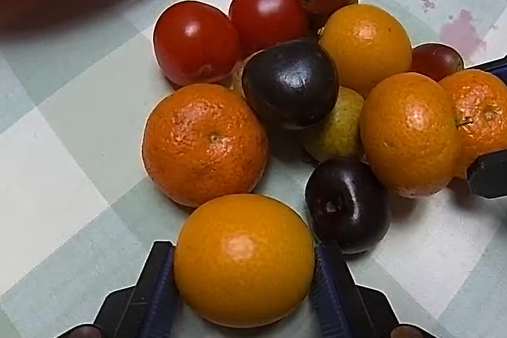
| gripper opening for the smooth round orange at (243, 250) | 3.6cm |
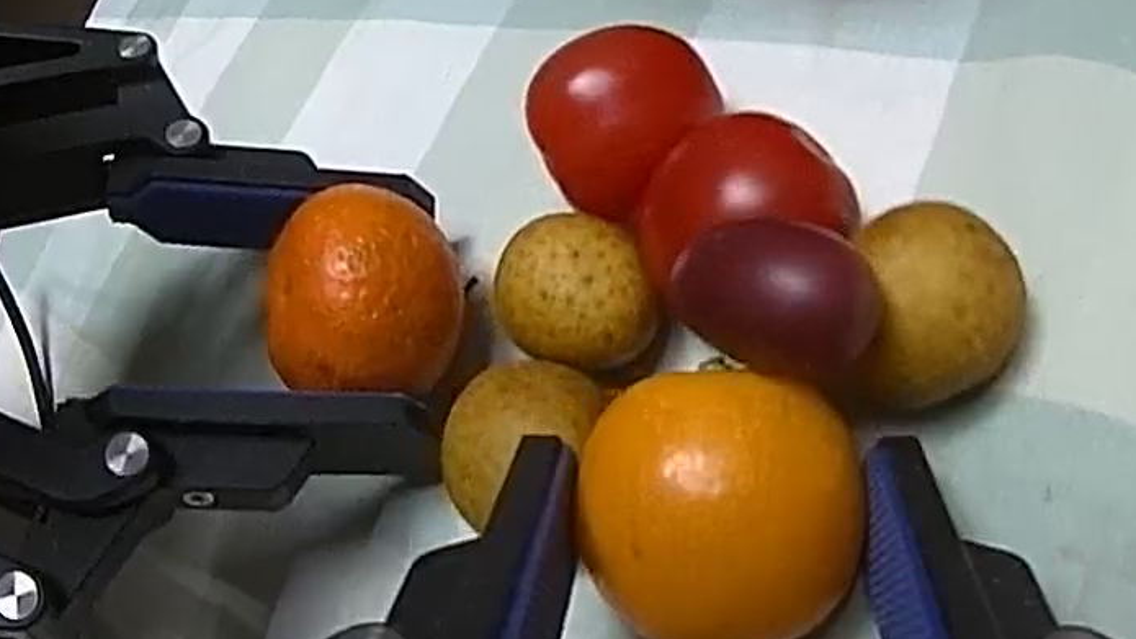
| gripper opening for the dark red oval fruit at (790, 299) | 2.5cm |
